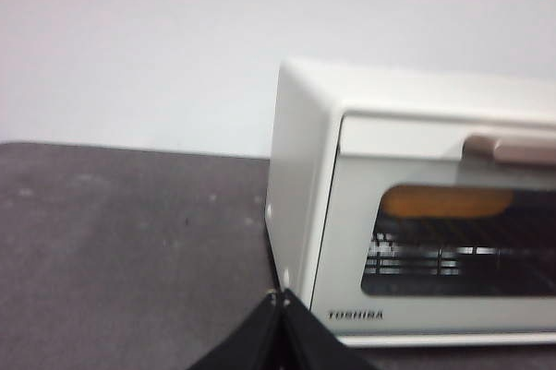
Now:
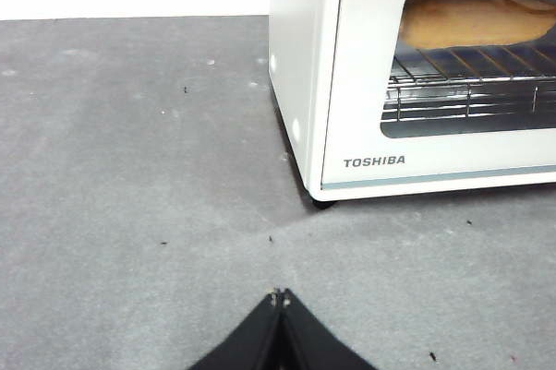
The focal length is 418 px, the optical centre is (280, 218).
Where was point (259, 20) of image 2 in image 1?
[259, 163]
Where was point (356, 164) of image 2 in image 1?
[338, 316]
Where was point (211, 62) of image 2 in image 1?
[213, 197]
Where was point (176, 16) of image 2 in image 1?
[185, 152]
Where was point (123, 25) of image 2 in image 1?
[136, 156]
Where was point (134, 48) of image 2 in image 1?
[144, 179]
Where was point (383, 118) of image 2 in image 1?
[364, 278]
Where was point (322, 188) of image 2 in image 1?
hidden
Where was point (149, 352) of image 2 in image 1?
out of view
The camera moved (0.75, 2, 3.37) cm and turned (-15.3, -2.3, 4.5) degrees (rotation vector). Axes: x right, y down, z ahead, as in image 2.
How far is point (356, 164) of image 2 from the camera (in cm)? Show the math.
Match in image 1: (338, 316)
Lens distortion: small
Without the rotation = (338, 316) rotated by (15.3, 2.3, -4.5) degrees = (357, 198)
Parallax in y = 198 − 164 = 34 px
Pixels from centre = 198 − 218 = -20 px
Depth = (focal length × move down − pixels from centre × move ahead) / parallax = (418 × 2 − (-20) × 3.37) / 34 = (836 − (-67.4)) / 34 = 903.4 / 34 = 26.6 cm
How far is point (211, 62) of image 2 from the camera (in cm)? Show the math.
Match in image 1: (213, 197)
Lens distortion: small
Without the rotation = (213, 197) rotated by (15.3, 2.3, -4.5) degrees = (221, 86)
Parallax in y = 86 − 62 = 24 px
Pixels from centre = 86 − 218 = -132 px
Depth = (focal length × move down − pixels from centre × move ahead) / parallax = (418 × 2 − (-132) × 3.37) / 24 = (836 − (-444.84)) / 24 = 1280.84 / 24 = 53.4 cm
